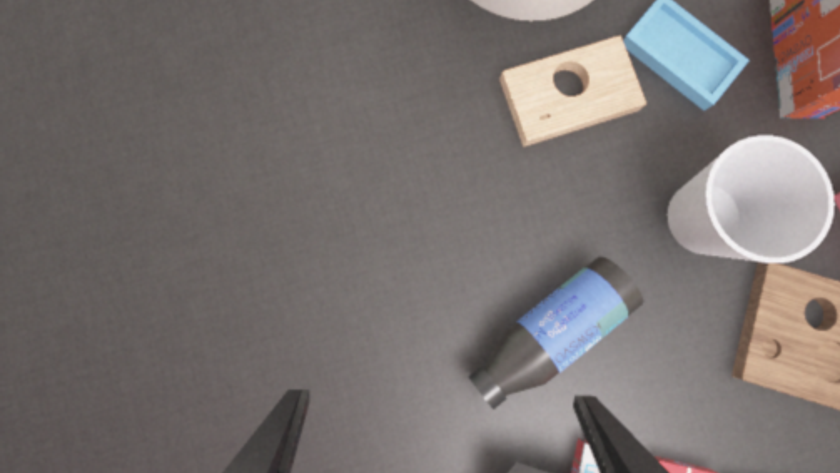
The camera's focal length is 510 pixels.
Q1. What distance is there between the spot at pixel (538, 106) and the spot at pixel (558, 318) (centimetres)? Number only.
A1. 17.2

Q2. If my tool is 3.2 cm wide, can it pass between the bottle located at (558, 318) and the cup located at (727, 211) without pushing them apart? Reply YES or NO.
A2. YES

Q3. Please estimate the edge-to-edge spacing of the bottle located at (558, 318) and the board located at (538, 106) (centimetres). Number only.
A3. 10.5

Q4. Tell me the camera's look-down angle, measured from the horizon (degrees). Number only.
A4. 83

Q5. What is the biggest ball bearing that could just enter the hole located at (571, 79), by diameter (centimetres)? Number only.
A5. 3.1

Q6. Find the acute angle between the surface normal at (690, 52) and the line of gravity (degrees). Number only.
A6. 0

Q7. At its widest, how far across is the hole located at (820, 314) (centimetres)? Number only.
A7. 2.7

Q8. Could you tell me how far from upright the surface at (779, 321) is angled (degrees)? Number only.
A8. 90

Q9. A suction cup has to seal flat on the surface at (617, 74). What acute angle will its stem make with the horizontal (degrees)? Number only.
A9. 90

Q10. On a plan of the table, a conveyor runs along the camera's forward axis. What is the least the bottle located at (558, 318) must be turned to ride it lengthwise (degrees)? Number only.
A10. 49

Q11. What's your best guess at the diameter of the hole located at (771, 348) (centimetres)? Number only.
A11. 1.6

